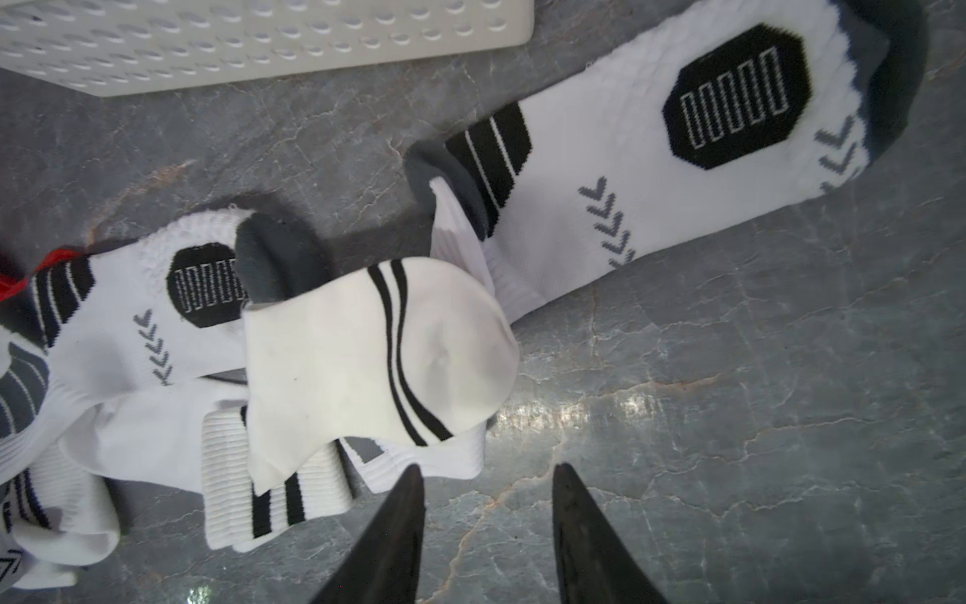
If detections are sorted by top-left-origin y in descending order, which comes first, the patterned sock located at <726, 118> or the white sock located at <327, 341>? the white sock
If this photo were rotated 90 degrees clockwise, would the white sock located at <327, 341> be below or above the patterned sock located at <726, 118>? above
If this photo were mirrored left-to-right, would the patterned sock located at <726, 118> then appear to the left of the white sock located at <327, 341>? yes
